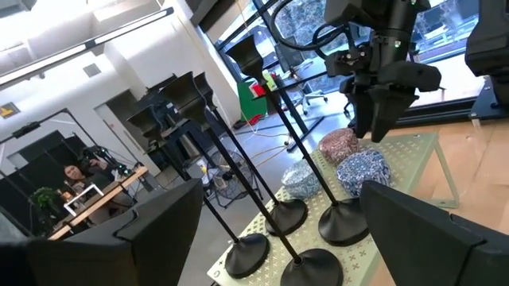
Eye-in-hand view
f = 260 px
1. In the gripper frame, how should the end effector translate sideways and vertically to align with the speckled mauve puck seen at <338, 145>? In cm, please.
In the end effector's frame, pointing the fingers straight at the speckled mauve puck seen at <338, 145> calls for a shift of 12 cm to the right and 8 cm down.
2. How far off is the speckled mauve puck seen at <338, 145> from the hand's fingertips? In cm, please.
The fingertips are 32 cm from the speckled mauve puck seen at <338, 145>.
